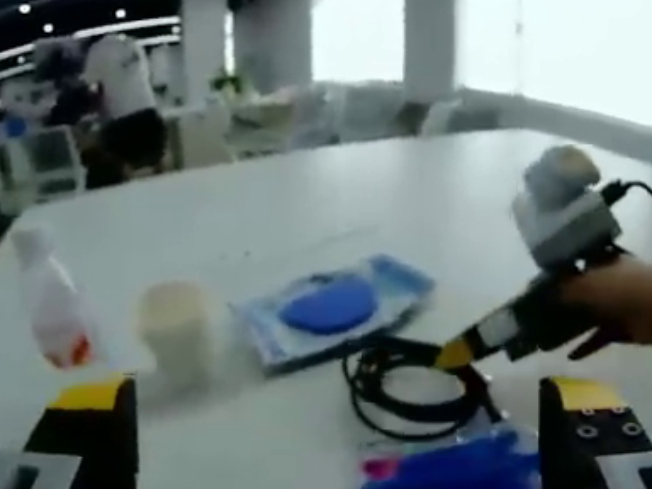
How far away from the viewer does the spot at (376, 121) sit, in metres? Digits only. 2.541
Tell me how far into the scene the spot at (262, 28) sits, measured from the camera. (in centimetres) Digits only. 515.4
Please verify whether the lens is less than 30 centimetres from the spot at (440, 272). No
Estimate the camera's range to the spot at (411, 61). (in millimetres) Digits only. 2911
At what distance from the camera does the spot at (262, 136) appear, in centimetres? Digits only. 303.1
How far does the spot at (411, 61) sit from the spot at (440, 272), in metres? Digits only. 3.041
